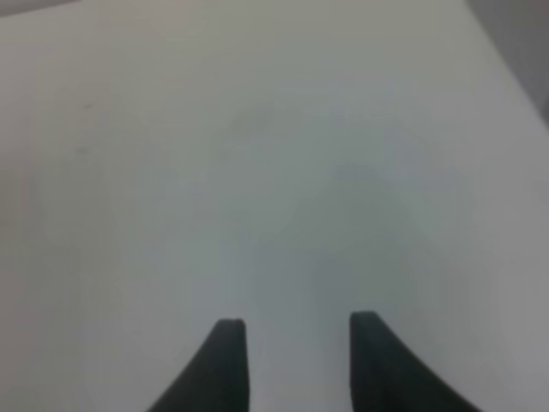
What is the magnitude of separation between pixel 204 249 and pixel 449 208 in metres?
0.199

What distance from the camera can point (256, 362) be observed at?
355mm

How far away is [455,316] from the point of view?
1.176 feet

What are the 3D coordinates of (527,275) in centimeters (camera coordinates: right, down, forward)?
(18.1, 4.7, 37.1)

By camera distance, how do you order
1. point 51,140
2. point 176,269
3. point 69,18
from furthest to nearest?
point 69,18
point 51,140
point 176,269

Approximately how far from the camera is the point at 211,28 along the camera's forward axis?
613 millimetres

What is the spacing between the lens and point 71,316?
0.396 meters

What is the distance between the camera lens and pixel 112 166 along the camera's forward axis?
1.613ft

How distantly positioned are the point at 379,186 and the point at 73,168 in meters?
0.288

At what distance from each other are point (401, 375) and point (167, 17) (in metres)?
0.630

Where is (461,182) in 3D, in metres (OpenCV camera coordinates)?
(0.156, -0.022, 0.429)

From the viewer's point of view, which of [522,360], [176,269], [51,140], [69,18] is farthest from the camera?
[69,18]

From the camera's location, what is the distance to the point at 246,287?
39.2 centimetres

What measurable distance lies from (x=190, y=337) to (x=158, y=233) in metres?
0.102

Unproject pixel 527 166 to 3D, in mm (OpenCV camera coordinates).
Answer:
(211, -36, 431)

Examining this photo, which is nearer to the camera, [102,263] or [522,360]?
[522,360]

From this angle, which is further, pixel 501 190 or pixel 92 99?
pixel 92 99

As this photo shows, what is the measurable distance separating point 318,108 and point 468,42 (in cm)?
17.6

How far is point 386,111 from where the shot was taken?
0.491m

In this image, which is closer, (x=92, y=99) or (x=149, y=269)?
(x=149, y=269)

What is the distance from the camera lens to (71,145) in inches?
20.41

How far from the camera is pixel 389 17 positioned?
1.908 ft

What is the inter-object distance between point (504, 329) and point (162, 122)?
14.14 inches
